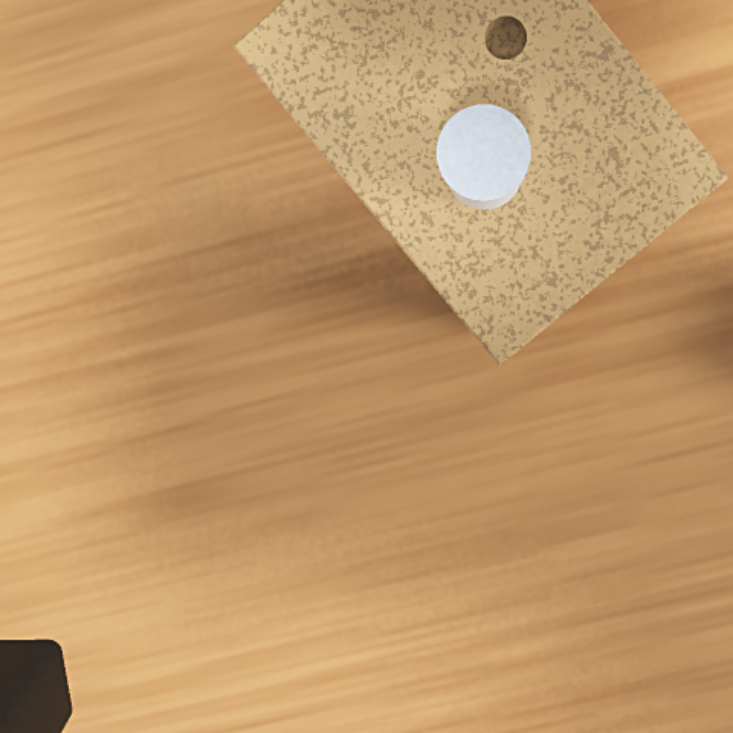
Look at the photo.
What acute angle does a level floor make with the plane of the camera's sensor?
11°

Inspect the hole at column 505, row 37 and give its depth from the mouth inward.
6 mm

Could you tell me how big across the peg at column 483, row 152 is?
14 mm

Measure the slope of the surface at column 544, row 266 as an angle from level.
0°

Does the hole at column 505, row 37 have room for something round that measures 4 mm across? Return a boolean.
true

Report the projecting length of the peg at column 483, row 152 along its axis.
31 mm

